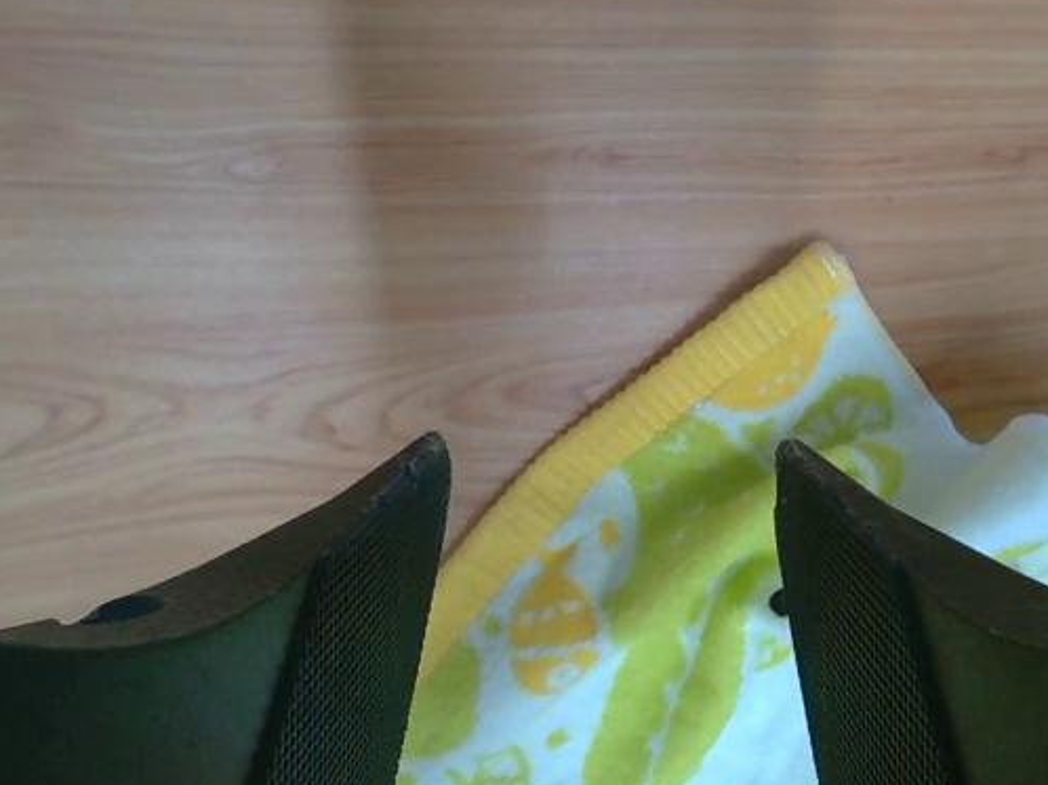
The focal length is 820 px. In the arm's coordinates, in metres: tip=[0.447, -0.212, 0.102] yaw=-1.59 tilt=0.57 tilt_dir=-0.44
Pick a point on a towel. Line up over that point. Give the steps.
Towel: at (609, 689)
Going straight down, the gripper lands at: (533, 318)
Gap right in the image ≈ 0.024 m
Gap up in the image ≈ -0.137 m
Image right, in the arm's axes = (cos(yaw), sin(yaw)) = (cos(-1.59), sin(-1.59)) = (-0.019, -1.000)
Image up, in the arm's axes = (-sin(yaw), cos(yaw)) = (1.000, -0.019)
Move = gap right * image right + gap up * image up = 0.024 * (-0.019, -1.000) + (-0.137) * (1.000, -0.019) = (-0.137, -0.021) m
Target = tip + move = (0.447, -0.212) + (-0.137, -0.021) = (0.310, -0.233) m
Length of the move = sqrt((-0.137)^2 + (-0.021)^2) = 0.139 m
Lined up already (within 0.02 m)? 0.139 >= 0.02, so no
